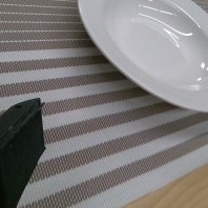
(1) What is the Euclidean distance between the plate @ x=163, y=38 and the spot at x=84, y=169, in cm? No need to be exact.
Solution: About 21cm
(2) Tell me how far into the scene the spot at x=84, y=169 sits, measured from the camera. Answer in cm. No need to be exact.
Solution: About 17cm
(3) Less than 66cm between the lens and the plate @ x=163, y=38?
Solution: Yes
